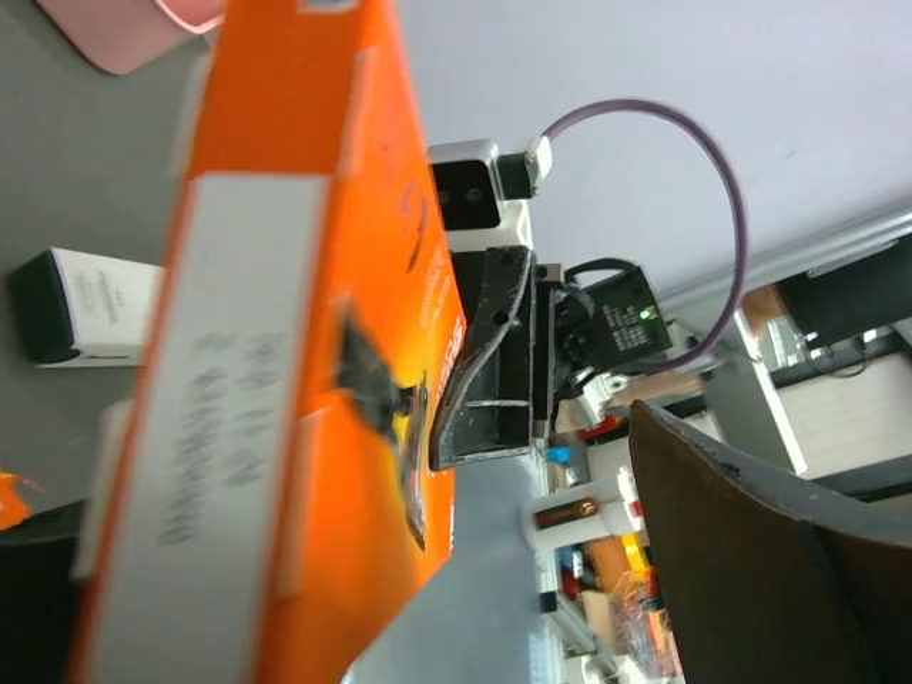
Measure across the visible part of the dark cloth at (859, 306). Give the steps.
True span ≈ 9.2 cm
Edges: (845, 267), (868, 329)
Span in the image = √((868 - 845)² + (329 - 267)²) = 66 px
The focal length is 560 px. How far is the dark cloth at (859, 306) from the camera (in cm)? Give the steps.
Depth = focal length × true span / span in the image = 560 × 9.2 / 66 = 78.1 cm
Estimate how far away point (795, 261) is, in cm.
72.4
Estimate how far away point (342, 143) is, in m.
0.073
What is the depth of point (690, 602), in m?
0.107
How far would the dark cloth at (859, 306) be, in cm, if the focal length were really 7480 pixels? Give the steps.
Depth = focal length × true span / span in the image = 7480 × 9.2 / 66 = 1042.7 cm
